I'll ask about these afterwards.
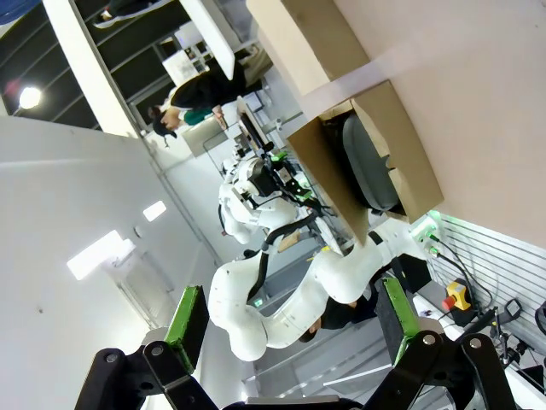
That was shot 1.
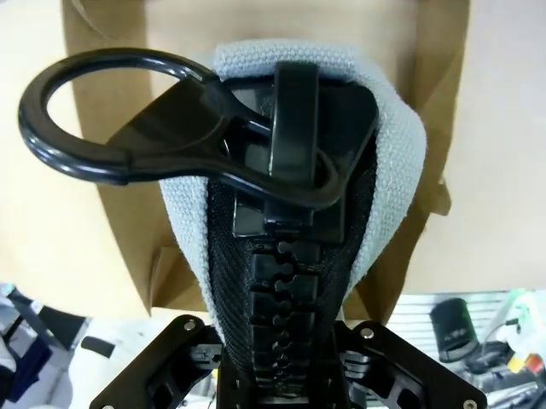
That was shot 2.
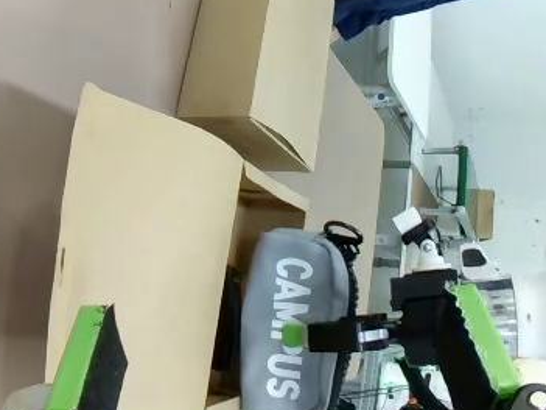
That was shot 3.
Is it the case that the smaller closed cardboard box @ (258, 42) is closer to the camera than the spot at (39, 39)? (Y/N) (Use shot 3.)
N.
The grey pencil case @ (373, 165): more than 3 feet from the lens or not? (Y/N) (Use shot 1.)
N.
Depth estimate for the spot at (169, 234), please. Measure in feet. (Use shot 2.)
0.8 feet.
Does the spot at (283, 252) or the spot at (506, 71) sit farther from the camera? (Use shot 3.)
The spot at (506, 71).
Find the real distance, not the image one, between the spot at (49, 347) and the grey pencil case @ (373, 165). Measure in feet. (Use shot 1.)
6.7 feet.
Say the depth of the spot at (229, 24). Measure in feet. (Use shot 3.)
1.8 feet.
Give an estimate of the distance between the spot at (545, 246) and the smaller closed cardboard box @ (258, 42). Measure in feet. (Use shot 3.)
10.9 feet.
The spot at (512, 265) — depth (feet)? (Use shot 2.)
0.9 feet.
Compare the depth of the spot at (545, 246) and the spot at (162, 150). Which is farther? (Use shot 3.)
The spot at (545, 246).
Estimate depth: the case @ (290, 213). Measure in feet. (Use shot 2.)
0.2 feet.
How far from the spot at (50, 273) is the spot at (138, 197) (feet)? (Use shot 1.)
7.9 feet.
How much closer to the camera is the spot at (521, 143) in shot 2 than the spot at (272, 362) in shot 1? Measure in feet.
13.0 feet.
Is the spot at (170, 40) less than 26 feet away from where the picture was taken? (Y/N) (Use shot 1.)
Y.
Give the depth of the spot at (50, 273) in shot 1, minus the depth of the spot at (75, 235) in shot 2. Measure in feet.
5.4 feet.
